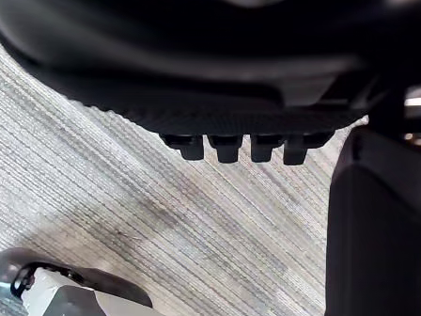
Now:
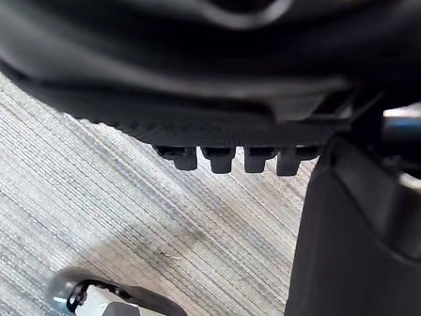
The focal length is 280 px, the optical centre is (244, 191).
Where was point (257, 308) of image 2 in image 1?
[223, 285]
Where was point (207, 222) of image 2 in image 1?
[169, 199]
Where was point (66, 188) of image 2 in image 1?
[3, 161]
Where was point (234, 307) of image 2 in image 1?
[199, 285]
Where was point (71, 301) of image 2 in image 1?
[16, 285]
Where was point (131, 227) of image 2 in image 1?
[82, 204]
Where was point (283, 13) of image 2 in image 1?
moved
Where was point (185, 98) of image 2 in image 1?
on the gripper
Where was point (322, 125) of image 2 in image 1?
on the gripper
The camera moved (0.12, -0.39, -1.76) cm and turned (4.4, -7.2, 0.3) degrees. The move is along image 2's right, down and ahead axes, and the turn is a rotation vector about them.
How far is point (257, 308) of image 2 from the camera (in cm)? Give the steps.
Same point in image 1: (223, 285)
Lens distortion: small
With the camera's turn undone = (223, 285) rotated by (-4.4, 7.2, -0.3) degrees = (259, 309)
Shift in x = 259 − 257 = 2 px, too small to triangulate
Estimated depth ≈ 46.2 cm
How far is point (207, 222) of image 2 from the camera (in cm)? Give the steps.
Same point in image 1: (169, 199)
Lens distortion: small
With the camera's turn undone = (169, 199) rotated by (-4.4, 7.2, -0.3) degrees = (205, 220)
Shift in x = 205 − 207 = -2 px, too small to triangulate
Estimated depth ≈ 46.3 cm
